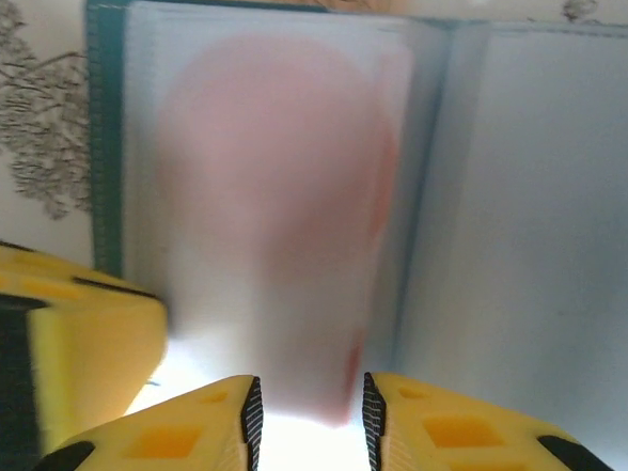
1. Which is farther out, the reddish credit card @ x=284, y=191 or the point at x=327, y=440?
The point at x=327, y=440 is the more distant one.
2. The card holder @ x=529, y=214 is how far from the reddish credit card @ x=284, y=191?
Roughly 5.0 cm in a straight line.
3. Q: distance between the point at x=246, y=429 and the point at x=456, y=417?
The distance is about 3.7 cm.
